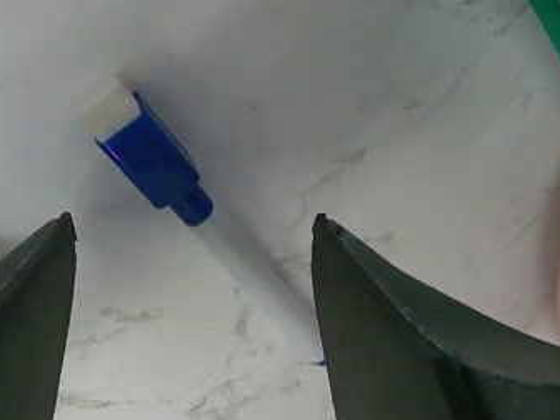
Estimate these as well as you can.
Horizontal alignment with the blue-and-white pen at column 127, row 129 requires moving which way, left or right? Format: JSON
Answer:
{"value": "left"}
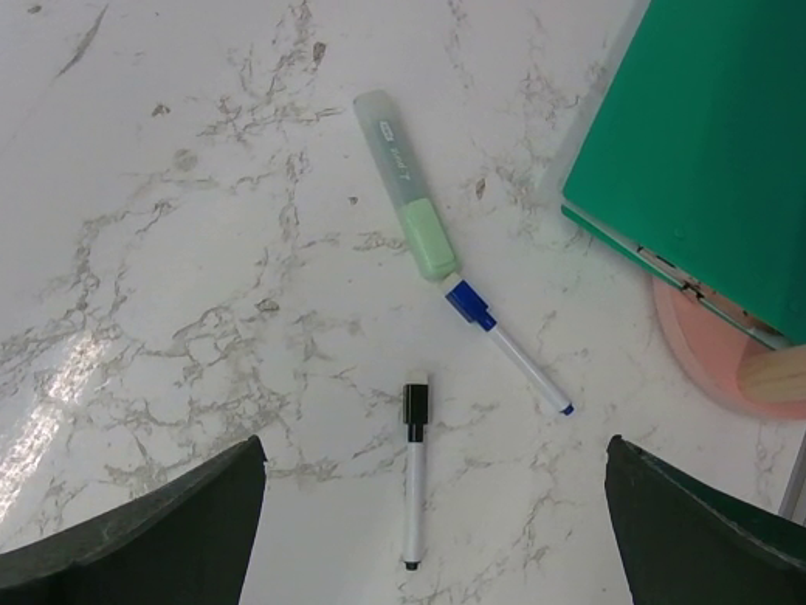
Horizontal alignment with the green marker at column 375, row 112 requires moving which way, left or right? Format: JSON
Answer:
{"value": "left"}
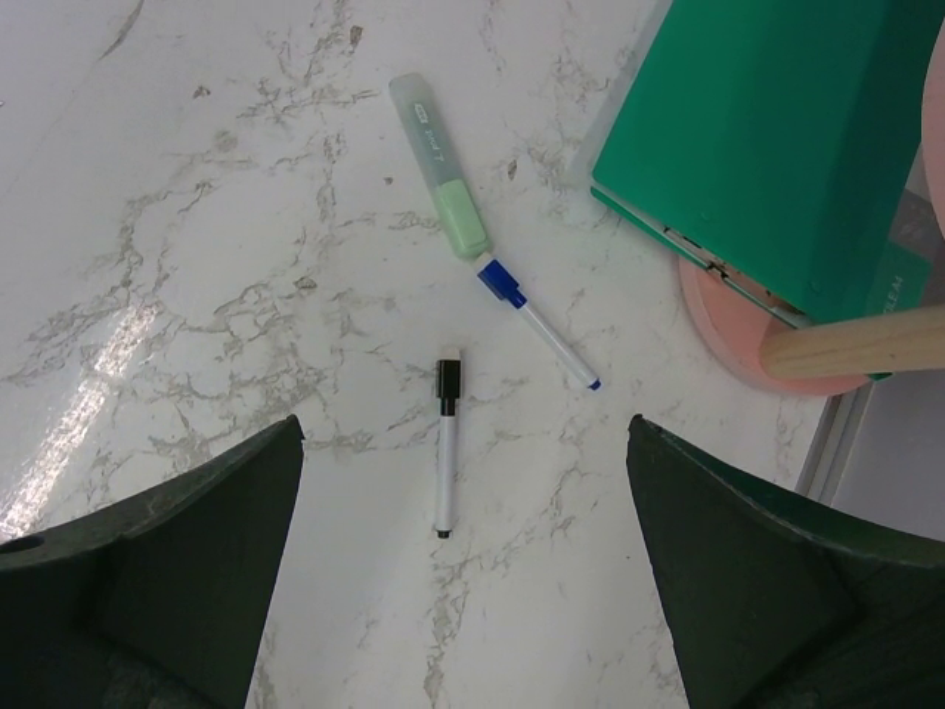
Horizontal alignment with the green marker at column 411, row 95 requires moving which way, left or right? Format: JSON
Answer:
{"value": "left"}
